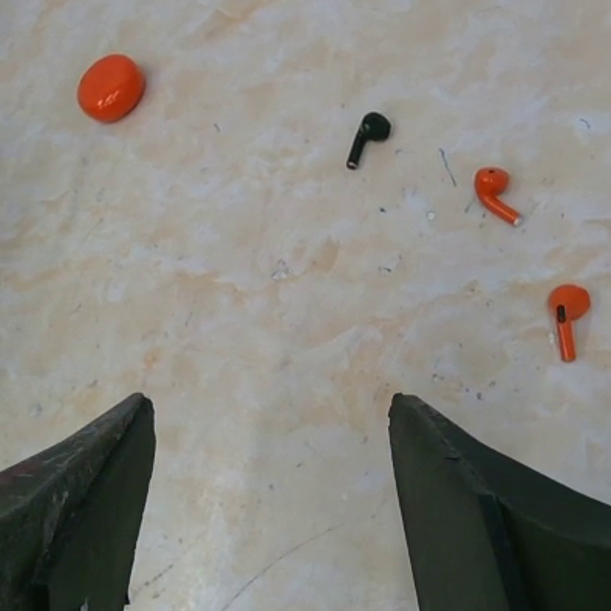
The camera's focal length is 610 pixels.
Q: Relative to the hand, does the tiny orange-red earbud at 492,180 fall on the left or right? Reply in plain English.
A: Right!
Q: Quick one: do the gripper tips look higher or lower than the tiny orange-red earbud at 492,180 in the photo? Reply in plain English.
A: In the photo, the gripper tips appear lower than the tiny orange-red earbud at 492,180.
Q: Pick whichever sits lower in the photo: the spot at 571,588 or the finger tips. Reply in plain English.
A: The spot at 571,588 is lower in the photo.
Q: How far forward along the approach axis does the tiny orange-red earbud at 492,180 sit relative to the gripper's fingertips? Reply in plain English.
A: 15.3 centimetres along the approach axis.
